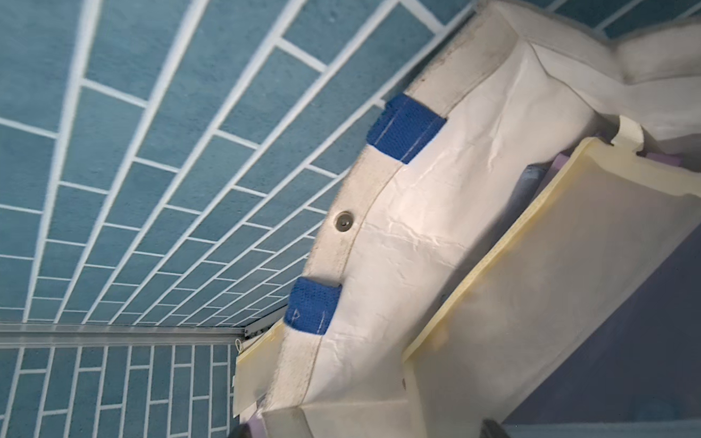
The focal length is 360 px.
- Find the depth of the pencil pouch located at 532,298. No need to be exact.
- 23cm.
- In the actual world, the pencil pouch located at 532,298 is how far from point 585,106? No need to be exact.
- 13cm.
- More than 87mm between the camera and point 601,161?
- Yes.
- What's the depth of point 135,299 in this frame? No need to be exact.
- 58cm.
